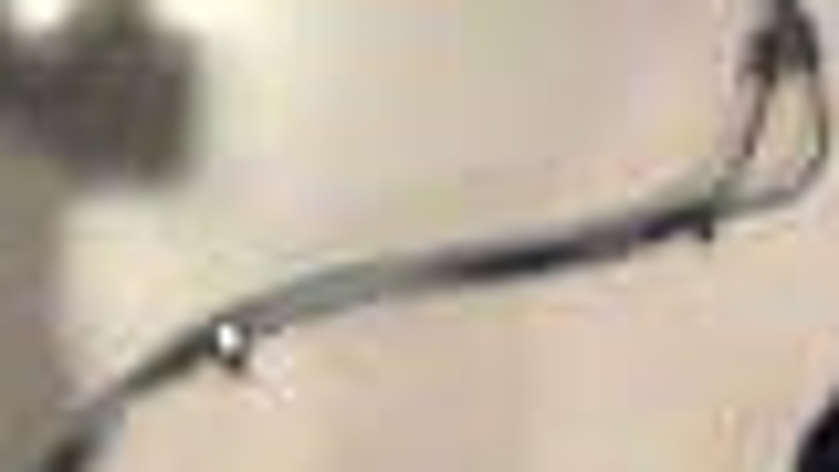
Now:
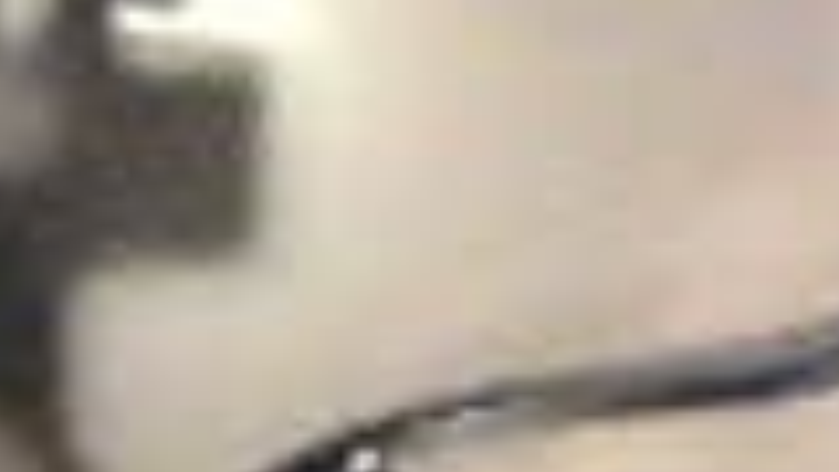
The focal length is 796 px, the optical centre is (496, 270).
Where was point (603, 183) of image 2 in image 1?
[389, 114]
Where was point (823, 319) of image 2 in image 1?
[622, 209]
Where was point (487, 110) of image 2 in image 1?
[285, 68]
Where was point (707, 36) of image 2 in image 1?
out of view
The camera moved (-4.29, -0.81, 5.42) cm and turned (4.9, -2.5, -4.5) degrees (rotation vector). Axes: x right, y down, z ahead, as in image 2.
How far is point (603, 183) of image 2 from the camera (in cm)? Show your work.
Match in image 1: (389, 114)
Lens distortion: small
With the camera's turn undone = (389, 114) rotated by (-4.9, 2.5, 4.5) degrees = (435, 178)
Parallax in x = 435 - 603 = -168 px
Pixels from centre = 435 - 496 = -61 px
Depth = (focal length · move right - pixels from centre · move ahead) / parallax = (796 · (-4.29) - (-61) · 5.42) / (-168) = (-3414.84 - (-330.62)) / (-168) = -3084.22 / (-168) = 18.4 cm
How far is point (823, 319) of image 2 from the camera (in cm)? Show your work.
Match in image 1: (622, 209)
Lens distortion: too large to triangulate
Depth by eye ≈ 23.0 cm
